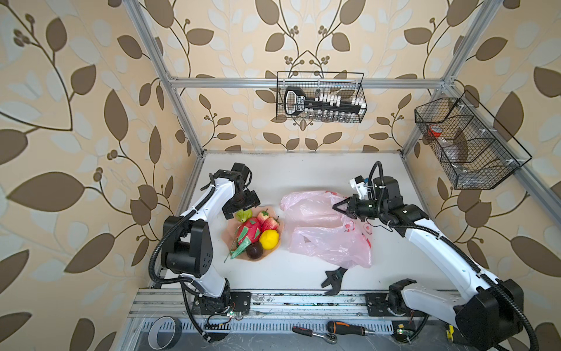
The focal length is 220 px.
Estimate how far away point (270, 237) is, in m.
0.824
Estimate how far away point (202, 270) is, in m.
0.475
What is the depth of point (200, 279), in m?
0.516
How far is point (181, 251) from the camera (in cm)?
47.5
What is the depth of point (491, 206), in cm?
73.7
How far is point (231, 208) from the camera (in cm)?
79.0
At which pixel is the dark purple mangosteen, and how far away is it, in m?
(254, 250), 0.784 m
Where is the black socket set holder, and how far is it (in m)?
(296, 102), 0.855 m
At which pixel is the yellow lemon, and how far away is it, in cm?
(269, 239), 82.6 cm
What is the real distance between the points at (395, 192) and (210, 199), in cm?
50.3
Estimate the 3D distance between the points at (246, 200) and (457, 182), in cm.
69.6
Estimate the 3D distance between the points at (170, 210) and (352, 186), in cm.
81.6
